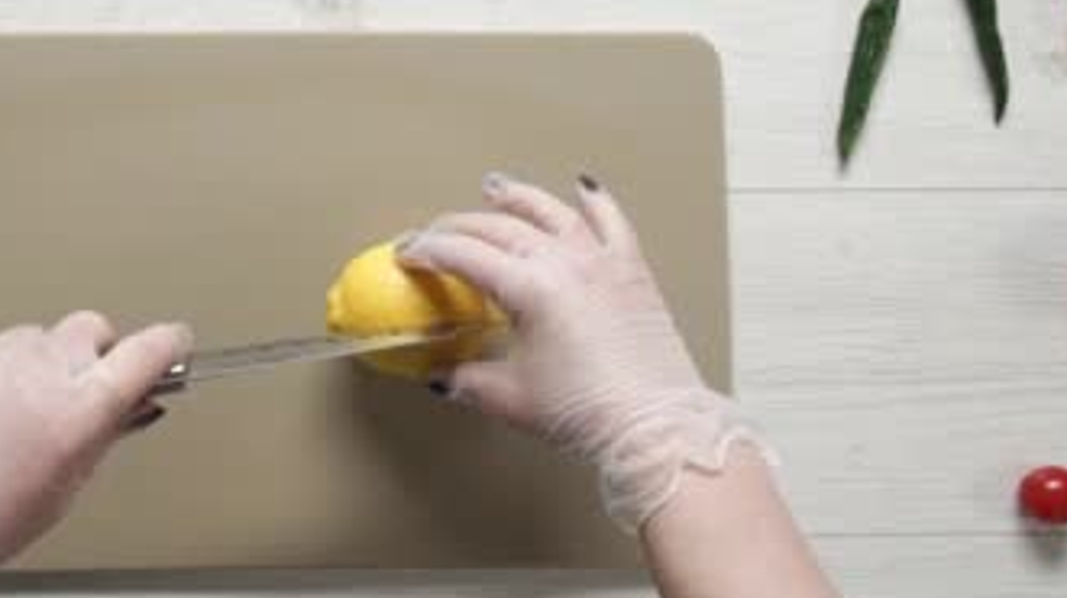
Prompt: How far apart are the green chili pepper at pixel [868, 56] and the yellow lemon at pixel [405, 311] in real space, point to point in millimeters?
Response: 260 millimeters

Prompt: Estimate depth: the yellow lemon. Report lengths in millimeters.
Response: 528 millimeters

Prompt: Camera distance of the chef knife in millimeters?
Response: 534 millimeters

